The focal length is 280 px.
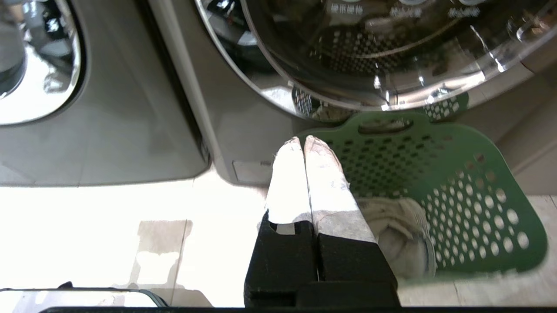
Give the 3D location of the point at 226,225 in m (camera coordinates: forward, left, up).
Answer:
(0.722, 0.138, -0.173)

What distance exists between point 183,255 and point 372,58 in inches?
23.63

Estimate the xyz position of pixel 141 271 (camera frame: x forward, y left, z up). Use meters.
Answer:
(0.663, 0.329, -0.271)

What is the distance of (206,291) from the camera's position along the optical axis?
63.8 cm

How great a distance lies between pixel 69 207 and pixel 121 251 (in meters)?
0.215

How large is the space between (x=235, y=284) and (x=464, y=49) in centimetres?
62.9

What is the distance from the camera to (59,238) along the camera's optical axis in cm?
71.0

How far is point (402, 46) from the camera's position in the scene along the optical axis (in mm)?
391

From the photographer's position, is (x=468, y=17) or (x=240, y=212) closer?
(x=468, y=17)

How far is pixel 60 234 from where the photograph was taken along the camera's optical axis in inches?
28.22

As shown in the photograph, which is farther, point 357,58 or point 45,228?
point 45,228

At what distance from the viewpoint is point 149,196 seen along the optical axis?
0.769 m

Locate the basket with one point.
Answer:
[479, 187]

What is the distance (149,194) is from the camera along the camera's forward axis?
77.2 cm

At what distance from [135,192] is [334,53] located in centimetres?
65.7

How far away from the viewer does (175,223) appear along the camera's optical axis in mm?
726

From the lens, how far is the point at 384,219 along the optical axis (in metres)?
0.661
